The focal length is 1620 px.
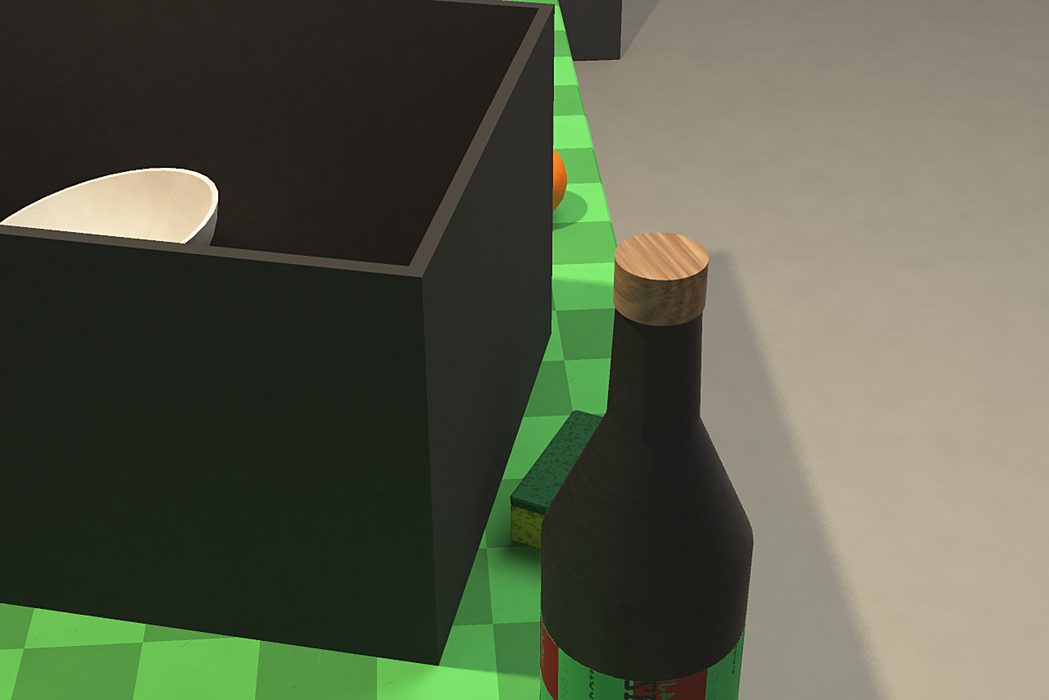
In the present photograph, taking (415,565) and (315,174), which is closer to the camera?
(415,565)

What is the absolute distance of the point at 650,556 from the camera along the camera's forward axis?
54.6cm

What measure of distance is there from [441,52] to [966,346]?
4.903 feet

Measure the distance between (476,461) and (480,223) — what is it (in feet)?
0.425

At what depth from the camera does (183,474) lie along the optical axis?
74.8 centimetres

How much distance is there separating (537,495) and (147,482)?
0.204m

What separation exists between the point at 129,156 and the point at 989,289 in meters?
1.657

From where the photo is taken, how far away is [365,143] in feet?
3.185

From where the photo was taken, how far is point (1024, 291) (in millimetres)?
2377

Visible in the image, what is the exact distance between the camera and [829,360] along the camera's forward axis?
2.228m

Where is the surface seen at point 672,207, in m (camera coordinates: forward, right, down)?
(2.589, 0.237, -0.227)

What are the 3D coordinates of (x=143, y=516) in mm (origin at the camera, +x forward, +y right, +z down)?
(768, -181, 79)

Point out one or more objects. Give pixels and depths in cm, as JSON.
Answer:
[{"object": "bottle", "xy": [647, 511], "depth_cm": 54.3}]

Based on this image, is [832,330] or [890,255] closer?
[832,330]

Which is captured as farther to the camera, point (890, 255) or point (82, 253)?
point (890, 255)

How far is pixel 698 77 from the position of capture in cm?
300.4

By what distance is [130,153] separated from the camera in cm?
100.8

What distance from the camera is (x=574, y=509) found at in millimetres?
559
